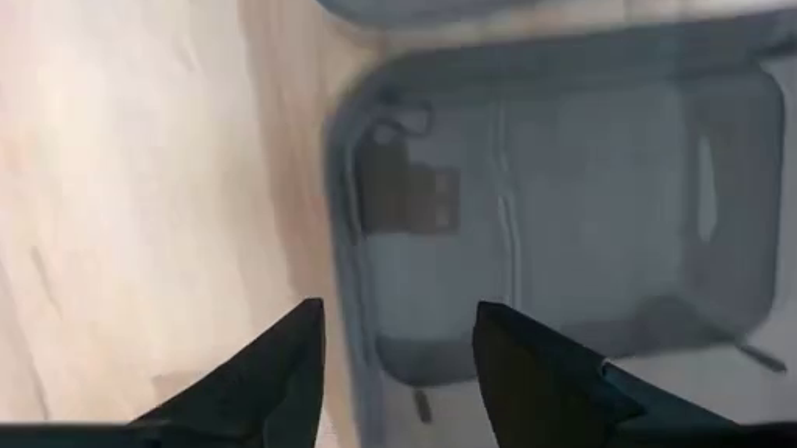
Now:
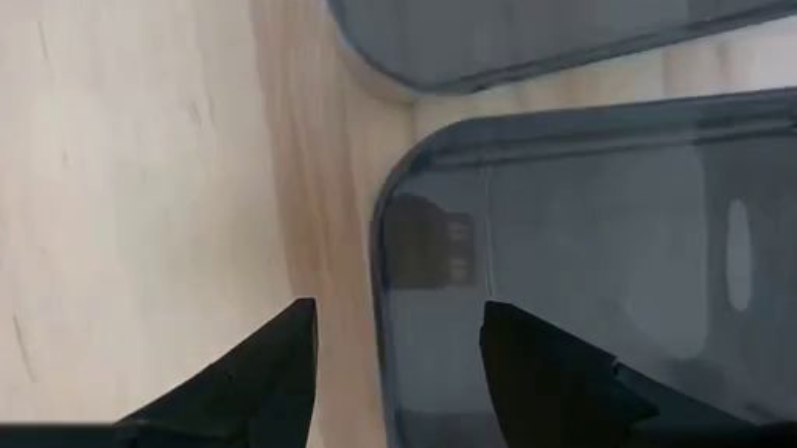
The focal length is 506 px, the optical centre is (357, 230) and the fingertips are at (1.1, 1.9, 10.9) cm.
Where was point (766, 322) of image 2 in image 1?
[728, 252]
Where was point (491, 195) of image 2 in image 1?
[465, 139]
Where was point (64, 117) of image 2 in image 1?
[64, 61]
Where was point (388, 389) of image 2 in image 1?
[369, 318]
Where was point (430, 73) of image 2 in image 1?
[395, 9]
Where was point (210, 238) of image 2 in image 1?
[203, 175]
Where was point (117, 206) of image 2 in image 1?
[118, 145]
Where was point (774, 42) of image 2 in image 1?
out of view
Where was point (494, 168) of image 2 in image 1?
[463, 103]
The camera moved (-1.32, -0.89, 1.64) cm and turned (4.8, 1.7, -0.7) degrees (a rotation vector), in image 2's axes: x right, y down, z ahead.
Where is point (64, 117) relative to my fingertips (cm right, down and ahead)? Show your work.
Match in image 1: (64, 61)
Lens distortion: small, but the shift is too small to rely on once the turn is undone
Depth ~ 16.8 cm
Right of the camera = (x - centre x) * depth / focal length = (64 - 357) * 16.8 / 506 = -9.7 cm
Down from the camera = (y - centre y) * depth / focal length = (117 - 230) * 16.8 / 506 = -3.8 cm
Offset = (right, down, depth) - fingertips = (-9.7, -3.8, 16.8) - (1.1, 1.9, 10.9) = (-10.8, -5.7, 5.9) cm
Is that point where the fingertips would close? no
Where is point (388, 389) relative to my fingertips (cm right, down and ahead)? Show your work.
Match in image 1: (369, 318)
Lens distortion: small
Corrected for the turn = (369, 318) rotated by (-4.8, -1.7, 0.7) degrees = (353, 362)
Shift in x = 353 - 388 = -35 px
Pixels from centre = 353 - 357 = -4 px
Depth = (focal length * move right - pixels from centre * move ahead) / shift = (506 * (-1.32) - (-4) * 1.64) / (-35) = (-667.92 - (-6.56)) / (-35) = -661.36 / (-35) = 18.9 cm
Right of the camera = (x - centre x) * depth / focal length = (388 - 357) * 18.9 / 506 = 1.2 cm
Down from the camera = (y - centre y) * depth / focal length = (389 - 230) * 18.9 / 506 = 5.9 cm
Offset = (right, down, depth) - fingertips = (1.2, 5.9, 18.9) - (1.1, 1.9, 10.9) = (0.1, 4.0, 8.0) cm
Is that point where the fingertips would close? no
